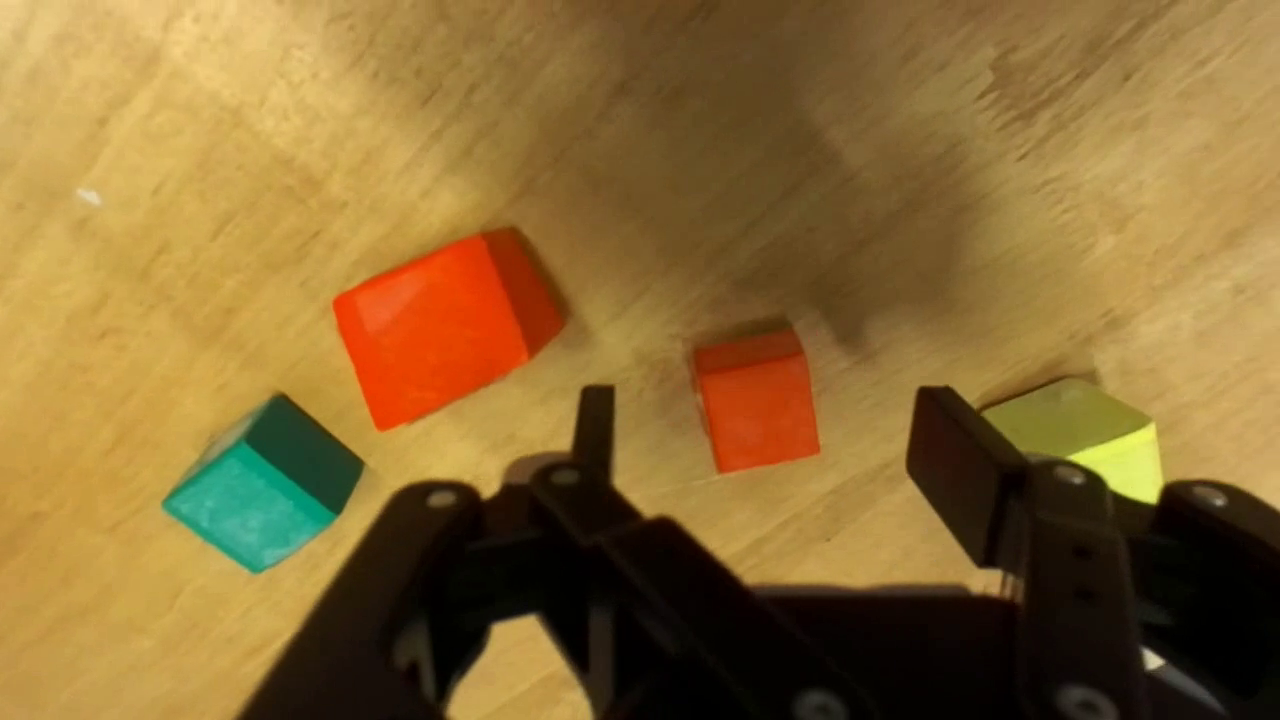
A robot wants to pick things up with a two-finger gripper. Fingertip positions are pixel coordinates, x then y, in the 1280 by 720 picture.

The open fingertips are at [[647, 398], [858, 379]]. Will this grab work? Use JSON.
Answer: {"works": true}

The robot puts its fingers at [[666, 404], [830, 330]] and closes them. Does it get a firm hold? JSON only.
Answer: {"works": true}

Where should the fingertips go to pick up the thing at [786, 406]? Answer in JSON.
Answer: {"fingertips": [[661, 401], [842, 364]]}

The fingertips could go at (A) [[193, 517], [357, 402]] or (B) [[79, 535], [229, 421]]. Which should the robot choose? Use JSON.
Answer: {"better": "A", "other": "finger_hits_object"}

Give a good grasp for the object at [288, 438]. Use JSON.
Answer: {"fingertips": [[149, 391], [393, 535]]}

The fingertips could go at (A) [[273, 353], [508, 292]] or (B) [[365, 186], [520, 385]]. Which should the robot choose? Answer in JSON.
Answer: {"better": "B", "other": "finger_hits_object"}

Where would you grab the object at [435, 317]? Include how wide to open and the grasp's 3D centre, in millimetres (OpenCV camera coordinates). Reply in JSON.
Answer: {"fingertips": [[392, 138], [514, 420]], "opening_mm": 77, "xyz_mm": [-45, -17, 180]}

